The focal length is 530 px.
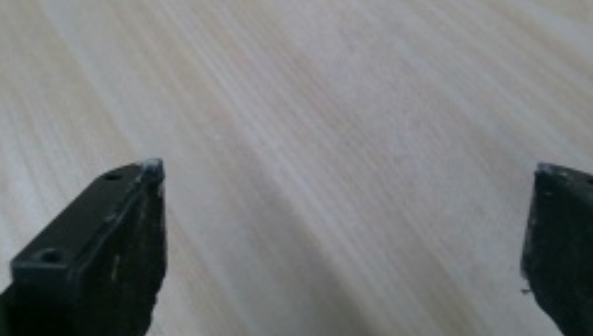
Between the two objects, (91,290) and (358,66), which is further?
(358,66)

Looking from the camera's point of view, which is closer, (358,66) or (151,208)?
(151,208)

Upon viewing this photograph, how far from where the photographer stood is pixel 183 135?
0.152 meters

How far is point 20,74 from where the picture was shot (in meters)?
0.165

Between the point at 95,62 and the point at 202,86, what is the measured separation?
3.7 cm

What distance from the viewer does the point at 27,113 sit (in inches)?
6.31

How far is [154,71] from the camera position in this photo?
161 millimetres

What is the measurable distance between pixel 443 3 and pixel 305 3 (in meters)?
0.042

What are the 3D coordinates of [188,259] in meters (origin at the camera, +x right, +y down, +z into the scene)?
(-0.028, 0.024, 0.140)

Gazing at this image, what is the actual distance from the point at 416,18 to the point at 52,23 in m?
0.117

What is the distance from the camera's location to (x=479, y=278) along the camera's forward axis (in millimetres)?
131

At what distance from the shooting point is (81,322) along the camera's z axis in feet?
0.215

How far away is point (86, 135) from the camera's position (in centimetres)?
15.6

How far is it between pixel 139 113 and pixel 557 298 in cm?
11.9

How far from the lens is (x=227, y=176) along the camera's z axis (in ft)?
0.481

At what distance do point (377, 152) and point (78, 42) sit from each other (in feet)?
0.332

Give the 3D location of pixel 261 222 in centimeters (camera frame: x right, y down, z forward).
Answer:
(-0.9, 1.4, 14.1)

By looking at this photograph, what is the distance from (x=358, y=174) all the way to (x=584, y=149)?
2.35 inches

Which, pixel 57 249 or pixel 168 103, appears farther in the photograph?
pixel 168 103

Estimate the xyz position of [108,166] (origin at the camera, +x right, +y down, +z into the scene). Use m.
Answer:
(-0.054, 0.000, 0.152)

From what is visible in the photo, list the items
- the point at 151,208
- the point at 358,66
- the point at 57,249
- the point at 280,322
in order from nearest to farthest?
1. the point at 57,249
2. the point at 151,208
3. the point at 280,322
4. the point at 358,66

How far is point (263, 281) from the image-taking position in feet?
0.446

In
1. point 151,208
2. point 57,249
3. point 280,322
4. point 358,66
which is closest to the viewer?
point 57,249
